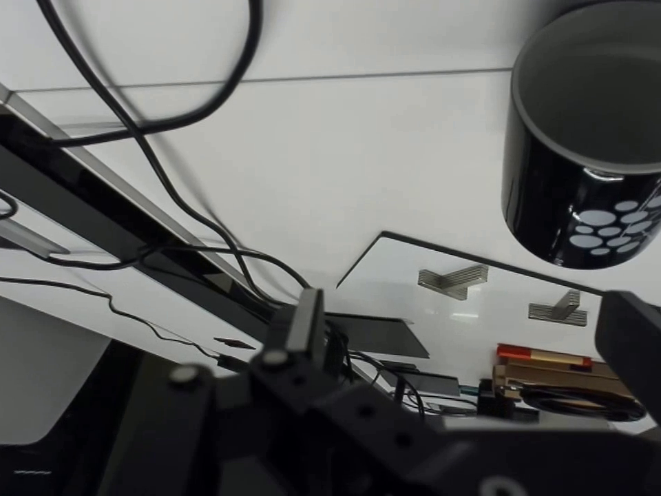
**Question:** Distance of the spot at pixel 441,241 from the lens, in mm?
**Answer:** 468 millimetres

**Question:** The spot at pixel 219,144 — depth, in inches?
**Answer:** 15.4 inches

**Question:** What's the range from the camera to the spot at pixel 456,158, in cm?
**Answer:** 33.9 centimetres

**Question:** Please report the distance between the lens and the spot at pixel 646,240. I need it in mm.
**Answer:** 229 millimetres

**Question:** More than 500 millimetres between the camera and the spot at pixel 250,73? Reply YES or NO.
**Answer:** NO

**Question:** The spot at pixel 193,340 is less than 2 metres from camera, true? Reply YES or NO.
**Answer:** YES

